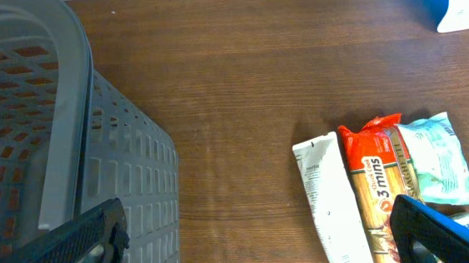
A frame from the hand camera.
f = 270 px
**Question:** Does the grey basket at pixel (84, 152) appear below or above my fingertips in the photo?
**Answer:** In the photo, the grey basket at pixel (84, 152) is above the fingertips.

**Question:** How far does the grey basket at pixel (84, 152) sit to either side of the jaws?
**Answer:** Should be 9.8 cm to the left.

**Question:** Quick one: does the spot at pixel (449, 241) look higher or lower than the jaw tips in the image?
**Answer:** In the image, the spot at pixel (449, 241) appears lower than the jaw tips.

